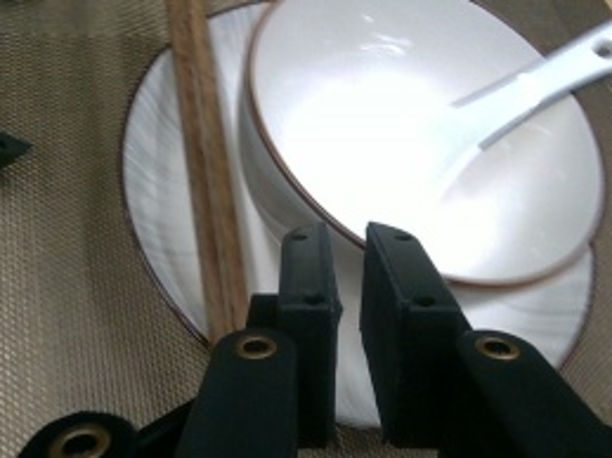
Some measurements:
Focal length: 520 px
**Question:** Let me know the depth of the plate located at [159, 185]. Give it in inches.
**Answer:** 6.7 inches.

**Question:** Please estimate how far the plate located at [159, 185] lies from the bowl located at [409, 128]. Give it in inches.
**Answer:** ~3.4 inches

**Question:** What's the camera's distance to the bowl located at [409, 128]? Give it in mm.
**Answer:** Roughly 179 millimetres.

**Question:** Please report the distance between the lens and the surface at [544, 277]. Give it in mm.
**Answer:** I'd say 135 millimetres.

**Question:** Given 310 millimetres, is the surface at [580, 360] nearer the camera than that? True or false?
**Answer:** True.

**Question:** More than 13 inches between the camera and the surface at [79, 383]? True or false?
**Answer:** False.

